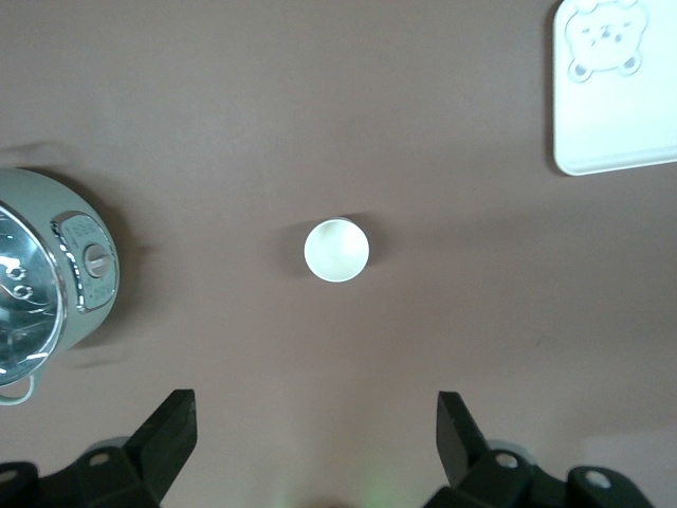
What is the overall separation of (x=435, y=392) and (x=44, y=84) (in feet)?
2.25

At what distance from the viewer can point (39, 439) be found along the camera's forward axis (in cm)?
64.7

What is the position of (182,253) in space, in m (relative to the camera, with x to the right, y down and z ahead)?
(-0.223, -0.007, 0.573)

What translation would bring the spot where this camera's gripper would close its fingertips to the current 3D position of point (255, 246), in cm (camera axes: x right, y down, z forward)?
(-11.0, -8.0, 40.8)

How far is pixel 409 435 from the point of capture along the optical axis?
2.154 ft

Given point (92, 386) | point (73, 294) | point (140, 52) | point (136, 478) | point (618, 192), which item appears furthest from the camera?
point (92, 386)

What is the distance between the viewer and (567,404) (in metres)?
0.65

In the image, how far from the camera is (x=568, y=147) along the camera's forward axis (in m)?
0.54

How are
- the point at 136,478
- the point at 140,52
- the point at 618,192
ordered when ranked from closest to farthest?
the point at 136,478, the point at 140,52, the point at 618,192

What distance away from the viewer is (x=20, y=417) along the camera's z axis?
0.64 meters

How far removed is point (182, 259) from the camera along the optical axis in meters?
0.57

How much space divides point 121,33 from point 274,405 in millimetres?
551

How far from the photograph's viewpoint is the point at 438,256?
0.58 metres

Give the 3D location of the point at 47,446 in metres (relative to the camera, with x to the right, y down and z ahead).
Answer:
(-0.472, 0.300, 0.651)

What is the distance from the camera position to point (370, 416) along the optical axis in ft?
2.12

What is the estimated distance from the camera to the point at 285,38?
0.50 m

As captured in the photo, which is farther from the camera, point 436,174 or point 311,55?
point 436,174

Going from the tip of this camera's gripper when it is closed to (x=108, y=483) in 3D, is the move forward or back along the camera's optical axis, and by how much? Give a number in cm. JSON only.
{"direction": "back", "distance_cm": 6.6}

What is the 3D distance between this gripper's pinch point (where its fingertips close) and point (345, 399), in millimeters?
499

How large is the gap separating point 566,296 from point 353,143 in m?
0.38

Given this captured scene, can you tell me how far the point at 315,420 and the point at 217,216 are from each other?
1.149 feet

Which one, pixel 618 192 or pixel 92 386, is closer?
pixel 618 192

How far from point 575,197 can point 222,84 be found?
49.5 cm

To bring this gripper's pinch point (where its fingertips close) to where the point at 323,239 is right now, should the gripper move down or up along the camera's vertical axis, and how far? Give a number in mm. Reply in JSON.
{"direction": "up", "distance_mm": 86}

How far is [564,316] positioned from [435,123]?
345mm

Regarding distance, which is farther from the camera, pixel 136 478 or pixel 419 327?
pixel 419 327

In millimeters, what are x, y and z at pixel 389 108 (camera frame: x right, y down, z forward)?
(62, -194, 528)
